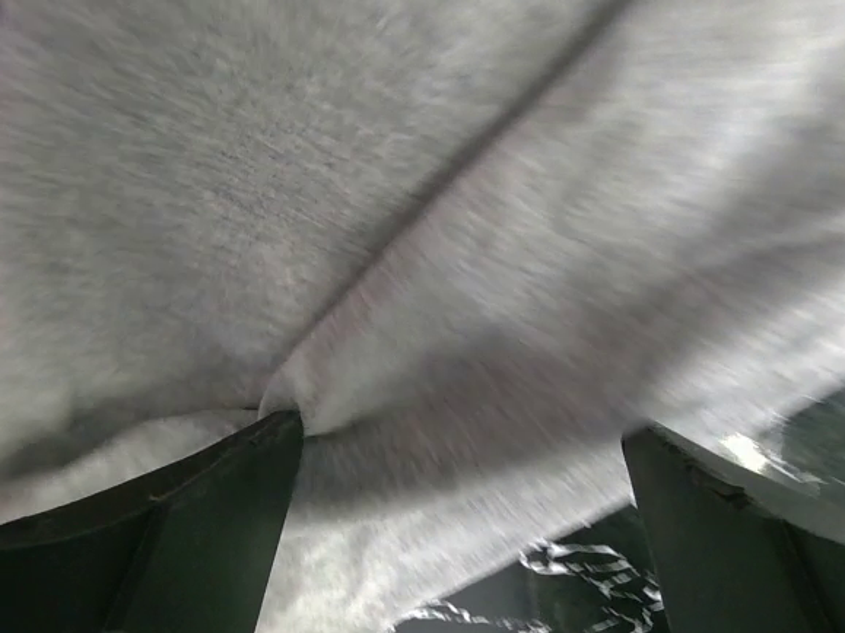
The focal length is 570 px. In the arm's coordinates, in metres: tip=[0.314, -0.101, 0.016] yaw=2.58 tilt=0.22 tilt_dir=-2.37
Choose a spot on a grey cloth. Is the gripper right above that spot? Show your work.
Grey cloth: pixel (488, 234)
Going straight down, the gripper lands at: (461, 416)
Offset right in the image ≈ 0.006 m
Offset up in the image ≈ 0.052 m
Image right, in the arm's axes = (cos(yaw), sin(yaw)) = (cos(2.58), sin(2.58)) = (-0.846, 0.533)
Image up, in the arm's axes = (-sin(yaw), cos(yaw)) = (-0.533, -0.846)
Move = offset right × image right + offset up × image up = 0.006 × (-0.846, 0.533) + 0.052 × (-0.533, -0.846) = (-0.033, -0.041) m
New position = tip + move = (0.314, -0.101) + (-0.033, -0.041) = (0.281, -0.142) m
Distance to move = √((-0.033)² + (-0.041)²) = 0.053 m
Lined up (within 0.02 m)? 0.053 ≥ 0.02, so no
